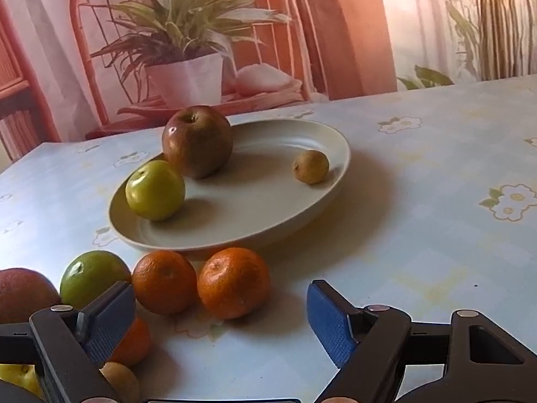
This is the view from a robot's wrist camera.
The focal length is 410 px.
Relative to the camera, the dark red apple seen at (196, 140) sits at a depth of 344 mm.
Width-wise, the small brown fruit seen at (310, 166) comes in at 28 mm.
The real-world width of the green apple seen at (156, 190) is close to 46 mm.
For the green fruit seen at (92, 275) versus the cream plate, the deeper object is the cream plate.
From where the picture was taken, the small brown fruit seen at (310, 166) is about 298 mm away.
